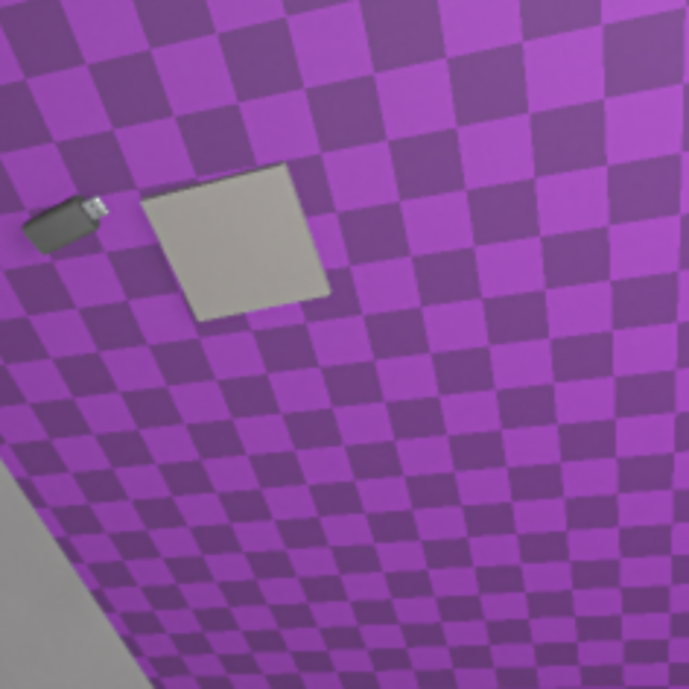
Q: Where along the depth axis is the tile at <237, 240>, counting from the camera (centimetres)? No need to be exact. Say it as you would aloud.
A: Thirty-six centimetres.
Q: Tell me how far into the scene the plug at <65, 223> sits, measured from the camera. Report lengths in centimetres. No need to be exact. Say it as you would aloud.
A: Thirty-six centimetres.
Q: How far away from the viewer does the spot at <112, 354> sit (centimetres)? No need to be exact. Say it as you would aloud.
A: Forty-one centimetres.
